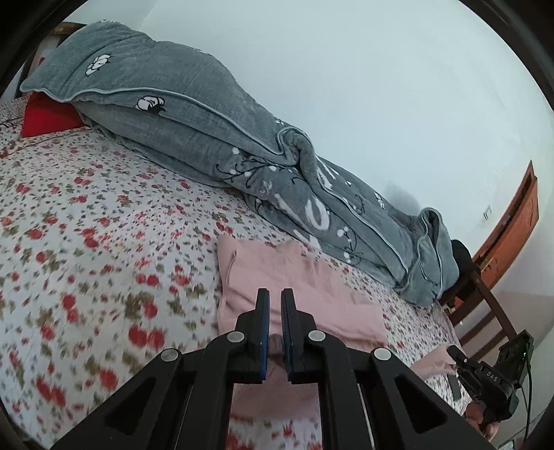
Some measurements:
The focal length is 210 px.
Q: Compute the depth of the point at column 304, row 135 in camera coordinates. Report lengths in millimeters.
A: 529
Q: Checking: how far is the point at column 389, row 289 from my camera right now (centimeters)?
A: 67.2
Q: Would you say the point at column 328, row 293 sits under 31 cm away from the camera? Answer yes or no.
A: No.
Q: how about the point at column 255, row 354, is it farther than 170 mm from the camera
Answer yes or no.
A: No.
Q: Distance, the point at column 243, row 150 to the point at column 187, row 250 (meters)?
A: 0.298
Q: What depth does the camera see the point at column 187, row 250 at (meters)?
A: 0.313
